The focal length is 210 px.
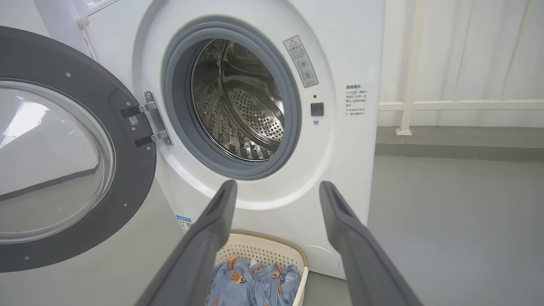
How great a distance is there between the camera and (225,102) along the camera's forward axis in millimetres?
759

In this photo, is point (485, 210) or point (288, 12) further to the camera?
point (485, 210)

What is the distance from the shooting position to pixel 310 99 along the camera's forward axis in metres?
0.351

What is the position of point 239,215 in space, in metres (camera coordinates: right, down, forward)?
(-0.083, 0.158, 0.539)

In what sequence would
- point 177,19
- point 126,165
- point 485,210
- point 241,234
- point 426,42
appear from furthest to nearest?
point 426,42
point 485,210
point 241,234
point 126,165
point 177,19

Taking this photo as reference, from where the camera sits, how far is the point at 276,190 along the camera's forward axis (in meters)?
0.477

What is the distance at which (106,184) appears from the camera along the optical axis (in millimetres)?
448

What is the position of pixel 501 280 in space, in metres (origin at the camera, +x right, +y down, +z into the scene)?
(0.545, 0.297, 0.461)

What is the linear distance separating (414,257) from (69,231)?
833mm

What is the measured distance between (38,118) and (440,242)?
979mm

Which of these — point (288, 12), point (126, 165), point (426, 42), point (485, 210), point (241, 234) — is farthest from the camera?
point (426, 42)

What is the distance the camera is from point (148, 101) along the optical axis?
1.587 ft

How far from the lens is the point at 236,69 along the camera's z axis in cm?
68.7

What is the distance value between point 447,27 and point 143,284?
145.3 cm

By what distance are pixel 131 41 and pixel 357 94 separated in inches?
17.64

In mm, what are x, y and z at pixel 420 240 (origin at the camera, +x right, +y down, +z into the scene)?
(435, 250, 599)

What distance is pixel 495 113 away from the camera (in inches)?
37.31

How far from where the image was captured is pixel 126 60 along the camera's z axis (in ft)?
1.449

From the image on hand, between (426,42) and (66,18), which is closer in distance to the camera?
(66,18)

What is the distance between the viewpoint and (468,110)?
3.231ft

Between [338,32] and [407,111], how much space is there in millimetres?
893

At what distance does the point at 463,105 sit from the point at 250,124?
0.965m

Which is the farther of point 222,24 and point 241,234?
point 241,234
